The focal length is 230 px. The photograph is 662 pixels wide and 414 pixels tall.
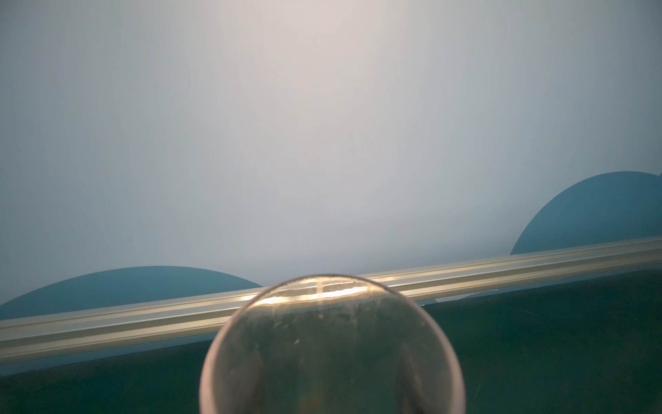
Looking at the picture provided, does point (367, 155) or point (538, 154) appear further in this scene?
point (538, 154)

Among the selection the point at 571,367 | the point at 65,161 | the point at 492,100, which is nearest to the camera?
the point at 65,161

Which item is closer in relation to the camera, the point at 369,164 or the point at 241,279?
the point at 369,164

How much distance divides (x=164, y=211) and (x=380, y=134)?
242 millimetres

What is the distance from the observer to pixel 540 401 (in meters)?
0.26

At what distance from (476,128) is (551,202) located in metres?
0.18

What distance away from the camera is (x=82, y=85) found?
0.19 m

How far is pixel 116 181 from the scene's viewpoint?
0.22 m

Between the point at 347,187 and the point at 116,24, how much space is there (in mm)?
234

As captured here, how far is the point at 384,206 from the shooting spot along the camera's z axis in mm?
292

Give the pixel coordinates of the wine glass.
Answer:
(331, 344)

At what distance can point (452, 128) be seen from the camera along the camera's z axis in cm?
27.0

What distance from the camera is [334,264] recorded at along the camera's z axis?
31.1 cm

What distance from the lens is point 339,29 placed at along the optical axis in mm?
210

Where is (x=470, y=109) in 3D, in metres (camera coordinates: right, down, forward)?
(0.165, -0.129, 0.264)

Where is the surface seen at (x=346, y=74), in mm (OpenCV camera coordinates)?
(20, -142, 225)

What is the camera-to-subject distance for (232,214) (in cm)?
25.8

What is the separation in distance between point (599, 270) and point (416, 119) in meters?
0.38
